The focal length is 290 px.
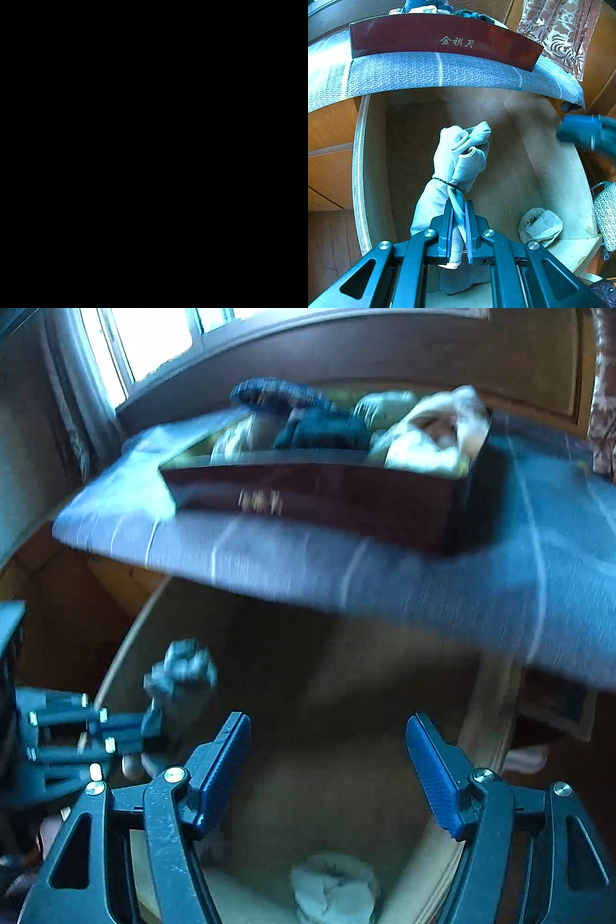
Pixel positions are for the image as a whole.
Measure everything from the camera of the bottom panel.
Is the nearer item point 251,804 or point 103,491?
point 251,804

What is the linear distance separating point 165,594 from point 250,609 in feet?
0.491

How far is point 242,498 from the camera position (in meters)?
0.194

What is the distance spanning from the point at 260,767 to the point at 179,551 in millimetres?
253

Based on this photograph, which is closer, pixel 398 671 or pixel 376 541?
pixel 376 541

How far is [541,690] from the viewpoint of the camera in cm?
36.4

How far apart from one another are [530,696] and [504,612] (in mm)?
390

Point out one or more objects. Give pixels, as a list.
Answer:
- drawer (492, 735)

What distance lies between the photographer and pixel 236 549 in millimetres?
199

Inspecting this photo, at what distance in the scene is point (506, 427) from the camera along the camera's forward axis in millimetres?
282

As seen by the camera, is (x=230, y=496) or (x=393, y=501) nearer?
(x=393, y=501)

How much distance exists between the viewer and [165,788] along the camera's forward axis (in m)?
0.064

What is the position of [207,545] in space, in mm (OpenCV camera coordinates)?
(-79, -55, 214)

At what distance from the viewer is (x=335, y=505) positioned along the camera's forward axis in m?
0.158

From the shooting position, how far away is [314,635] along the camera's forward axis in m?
0.384

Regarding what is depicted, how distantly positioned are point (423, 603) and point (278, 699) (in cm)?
25.4

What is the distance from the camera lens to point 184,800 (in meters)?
0.065

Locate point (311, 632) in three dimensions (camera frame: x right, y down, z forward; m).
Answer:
(0.005, 0.022, 0.388)
